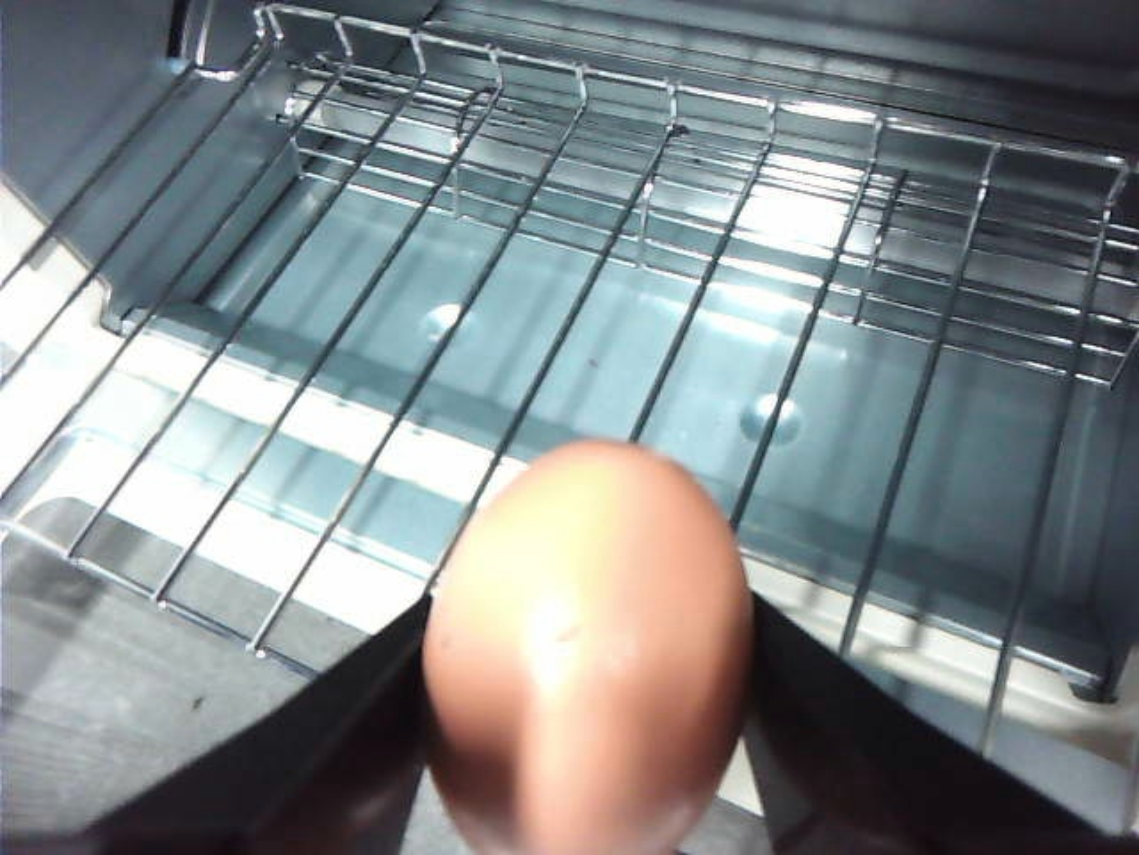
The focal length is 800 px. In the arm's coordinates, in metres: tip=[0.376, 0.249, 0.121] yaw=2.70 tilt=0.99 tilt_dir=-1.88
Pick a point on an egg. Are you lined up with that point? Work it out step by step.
Egg: pixel (588, 651)
Going straight down, the gripper lands at: (590, 617)
Offset right in the picture ~ 0.006 m
Offset up in the picture ~ -0.017 m
Picture right, in the arm's axes = (cos(yaw), sin(yaw)) = (cos(2.70), sin(2.70)) = (-0.904, 0.427)
Picture up, in the arm's axes = (-sin(yaw), cos(yaw)) = (-0.427, -0.904)
Move = offset right * picture right + offset up * picture up = 0.006 * (-0.904, 0.427) + (-0.017) * (-0.427, -0.904) = (0.002, 0.018) m
Goal = tip + move = (0.376, 0.249) + (0.002, 0.018) = (0.378, 0.267) m
Distance to move = sqrt(0.002**2 + 0.018**2) = 0.018 m
Lined up (within 0.02 m)? 0.018 < 0.02, so yes
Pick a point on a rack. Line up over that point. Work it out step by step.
Rack: pixel (588, 287)
Going straight down, the gripper lands at: (590, 617)
Offset right in the picture ~ -0.009 m
Offset up in the picture ~ 0.116 m
Picture right, in the arm's axes = (cos(yaw), sin(yaw)) = (cos(2.70), sin(2.70)) = (-0.904, 0.427)
Picture up, in the arm's axes = (-sin(yaw), cos(yaw)) = (-0.427, -0.904)
Move = offset right * picture right + offset up * picture up = -0.009 * (-0.904, 0.427) + 0.116 * (-0.427, -0.904) = (-0.041, -0.109) m
Goal = tip + move = (0.376, 0.249) + (-0.041, -0.109) = (0.335, 0.140) m
Distance to move = sqrt((-0.041)**2 + (-0.109)**2) = 0.116 m
Lined up before the move (within 0.02 m)? 0.116 >= 0.02, so no
